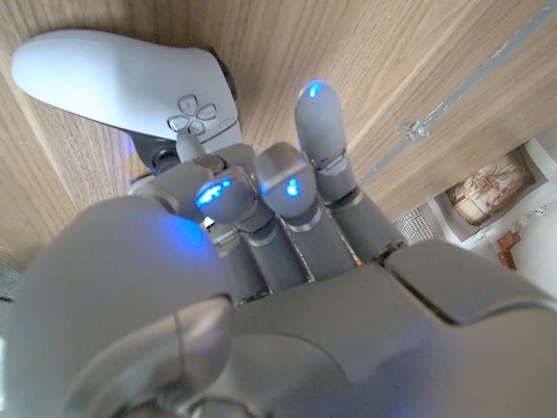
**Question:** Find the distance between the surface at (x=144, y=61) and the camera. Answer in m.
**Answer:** 0.129 m

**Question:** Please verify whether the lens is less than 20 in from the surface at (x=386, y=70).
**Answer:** Yep

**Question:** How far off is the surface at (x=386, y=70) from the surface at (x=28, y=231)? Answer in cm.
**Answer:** 38.4 cm

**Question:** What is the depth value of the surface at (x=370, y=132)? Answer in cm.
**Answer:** 29.8 cm

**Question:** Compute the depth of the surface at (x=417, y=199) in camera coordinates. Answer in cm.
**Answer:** 55.4 cm

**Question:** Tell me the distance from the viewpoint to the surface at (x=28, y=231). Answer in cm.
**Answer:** 27.2 cm

